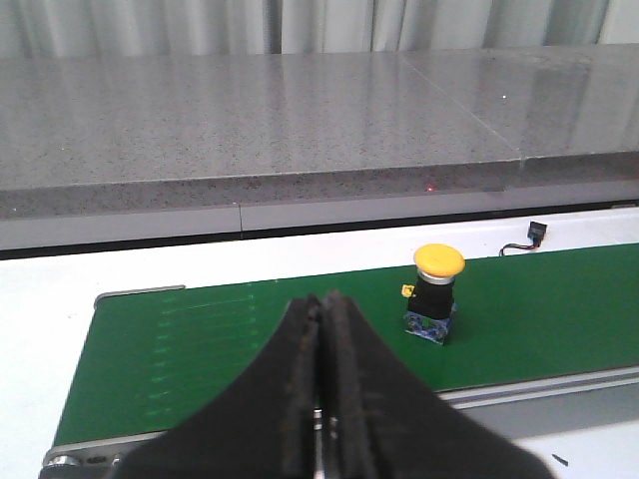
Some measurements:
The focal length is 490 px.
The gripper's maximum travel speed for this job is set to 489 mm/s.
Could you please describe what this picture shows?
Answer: A dark gripper reaches in from the bottom edge over a white surface with a flat green area, on which stands a small object with a rounded yellow-orange top and a black middle, with a grey speckled surface behind.
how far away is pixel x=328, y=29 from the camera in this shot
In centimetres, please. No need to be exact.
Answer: 116
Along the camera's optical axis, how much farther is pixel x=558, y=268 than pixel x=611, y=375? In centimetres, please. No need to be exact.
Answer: 10
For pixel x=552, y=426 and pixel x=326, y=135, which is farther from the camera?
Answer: pixel x=326, y=135
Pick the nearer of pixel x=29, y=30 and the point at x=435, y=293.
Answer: point at x=435, y=293
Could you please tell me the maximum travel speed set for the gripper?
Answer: The maximum travel speed is set to 489 mm/s.
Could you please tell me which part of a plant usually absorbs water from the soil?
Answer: The roots usually absorb water from the soil.
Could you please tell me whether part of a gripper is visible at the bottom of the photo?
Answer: Yes, part of a dark gripper is visible there.
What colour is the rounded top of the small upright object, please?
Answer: Yellow-orange
